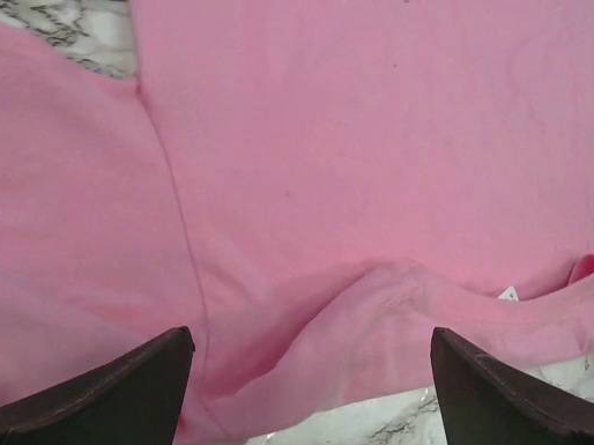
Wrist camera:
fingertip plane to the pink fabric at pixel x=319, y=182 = 5 inches
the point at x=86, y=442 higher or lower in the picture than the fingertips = lower
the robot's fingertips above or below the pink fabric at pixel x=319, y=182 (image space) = below
